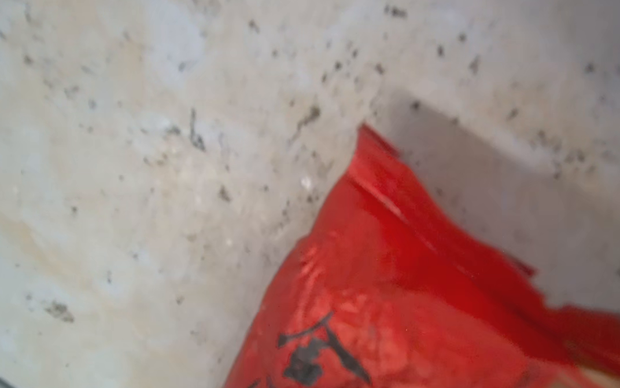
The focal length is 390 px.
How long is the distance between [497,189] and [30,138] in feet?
0.337

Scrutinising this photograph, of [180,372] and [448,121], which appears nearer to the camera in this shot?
[448,121]

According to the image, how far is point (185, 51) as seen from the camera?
82 mm

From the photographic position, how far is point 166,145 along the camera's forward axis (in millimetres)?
88

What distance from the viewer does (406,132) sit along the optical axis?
76 mm

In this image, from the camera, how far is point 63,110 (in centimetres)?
9.1

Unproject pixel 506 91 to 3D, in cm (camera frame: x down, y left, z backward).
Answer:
(-1.7, -3.6, -7.1)

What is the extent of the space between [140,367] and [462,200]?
0.298 feet

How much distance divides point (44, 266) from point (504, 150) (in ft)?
0.365

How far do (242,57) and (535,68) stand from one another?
0.177 feet

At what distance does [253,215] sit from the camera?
87 mm

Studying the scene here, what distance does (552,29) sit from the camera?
0.224 ft

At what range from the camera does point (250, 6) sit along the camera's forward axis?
78 millimetres

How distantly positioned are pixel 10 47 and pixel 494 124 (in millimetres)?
101

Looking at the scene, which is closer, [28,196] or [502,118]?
[502,118]

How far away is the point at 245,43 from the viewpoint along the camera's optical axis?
3.13 inches

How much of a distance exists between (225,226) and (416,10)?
0.056 metres

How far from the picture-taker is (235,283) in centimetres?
9.1

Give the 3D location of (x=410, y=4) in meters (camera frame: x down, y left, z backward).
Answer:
(-0.030, -0.018, -0.072)

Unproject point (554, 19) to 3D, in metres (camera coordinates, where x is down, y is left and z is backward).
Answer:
(-0.027, -0.042, -0.068)
